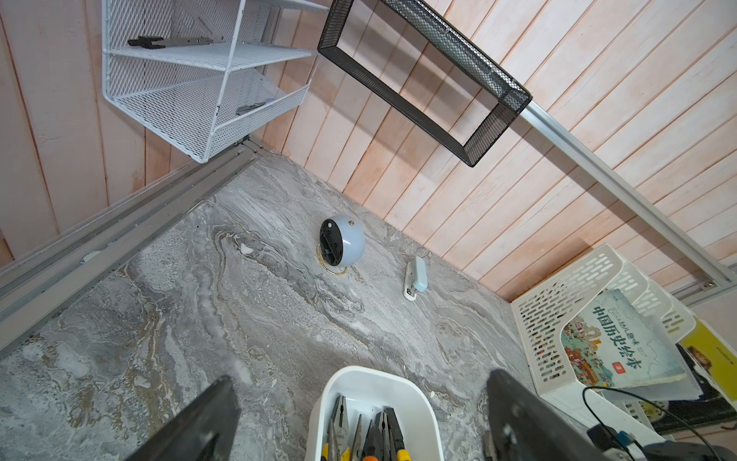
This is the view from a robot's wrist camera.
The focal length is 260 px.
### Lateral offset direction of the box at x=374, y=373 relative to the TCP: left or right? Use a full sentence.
To reach the box at x=374, y=373, the hand has to go right.

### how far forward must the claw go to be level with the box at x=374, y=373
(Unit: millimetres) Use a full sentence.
Along where the gripper points, the separation between its tips and the box at x=374, y=373 is 159 mm.

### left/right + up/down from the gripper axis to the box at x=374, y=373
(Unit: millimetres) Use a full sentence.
The alignment correction needed for the box at x=374, y=373 in the gripper frame is 17 mm right and 208 mm down.

